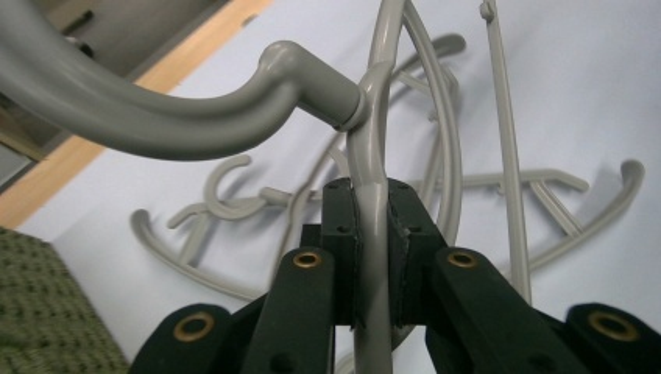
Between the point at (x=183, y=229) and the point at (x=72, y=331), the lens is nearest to the point at (x=72, y=331).
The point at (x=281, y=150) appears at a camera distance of 33.6 cm.
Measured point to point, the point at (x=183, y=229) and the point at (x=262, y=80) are 27.7 cm apart.
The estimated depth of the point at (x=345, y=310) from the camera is 7.9 cm.
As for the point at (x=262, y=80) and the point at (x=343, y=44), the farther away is the point at (x=343, y=44).
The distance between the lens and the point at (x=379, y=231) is 8.7 cm.
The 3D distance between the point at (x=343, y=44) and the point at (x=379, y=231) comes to 35.2 cm.
